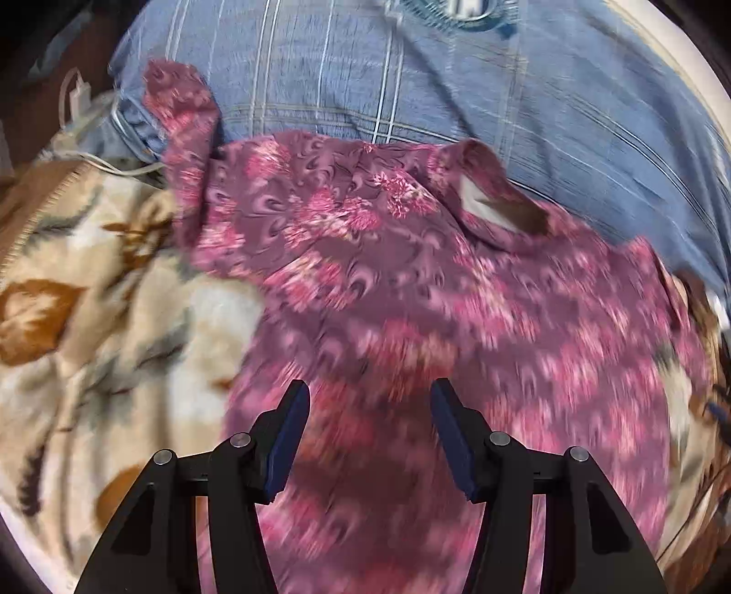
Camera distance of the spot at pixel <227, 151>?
approximately 286mm
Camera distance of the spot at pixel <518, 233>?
approximately 304mm
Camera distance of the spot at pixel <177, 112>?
approximately 260mm
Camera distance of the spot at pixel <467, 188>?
approximately 292mm
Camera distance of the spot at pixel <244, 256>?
approximately 327mm
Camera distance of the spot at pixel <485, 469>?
approximately 65mm
